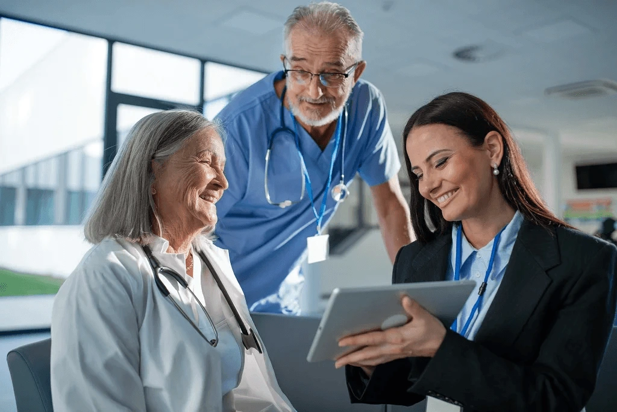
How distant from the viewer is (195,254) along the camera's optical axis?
4.75ft

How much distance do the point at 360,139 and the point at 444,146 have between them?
30.7 inches

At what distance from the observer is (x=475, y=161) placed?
121 centimetres

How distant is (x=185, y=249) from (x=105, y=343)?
38cm

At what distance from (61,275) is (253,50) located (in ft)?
9.91

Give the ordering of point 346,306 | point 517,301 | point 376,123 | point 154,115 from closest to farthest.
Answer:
point 346,306 < point 517,301 < point 154,115 < point 376,123

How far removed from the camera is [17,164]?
5117mm

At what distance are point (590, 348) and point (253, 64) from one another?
537cm

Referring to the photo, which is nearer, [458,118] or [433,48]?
[458,118]

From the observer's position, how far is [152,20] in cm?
465

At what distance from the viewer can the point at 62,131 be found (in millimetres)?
5363

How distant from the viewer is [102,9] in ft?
14.6

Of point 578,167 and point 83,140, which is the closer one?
point 83,140

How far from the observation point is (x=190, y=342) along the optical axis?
1.11 metres

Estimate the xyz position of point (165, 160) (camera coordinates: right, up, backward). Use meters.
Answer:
(-0.34, 0.11, -1.27)

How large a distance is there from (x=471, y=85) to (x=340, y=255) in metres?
3.47

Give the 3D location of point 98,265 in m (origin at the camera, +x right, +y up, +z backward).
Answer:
(-0.43, -0.12, -1.08)

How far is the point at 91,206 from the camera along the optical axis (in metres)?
1.27

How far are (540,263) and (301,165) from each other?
0.96m

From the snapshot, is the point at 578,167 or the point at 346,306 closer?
the point at 346,306

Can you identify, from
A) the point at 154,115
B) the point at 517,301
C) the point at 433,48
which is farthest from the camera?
the point at 433,48

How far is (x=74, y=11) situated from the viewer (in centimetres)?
448

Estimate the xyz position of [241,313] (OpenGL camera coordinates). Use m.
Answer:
(-0.18, -0.29, -1.44)
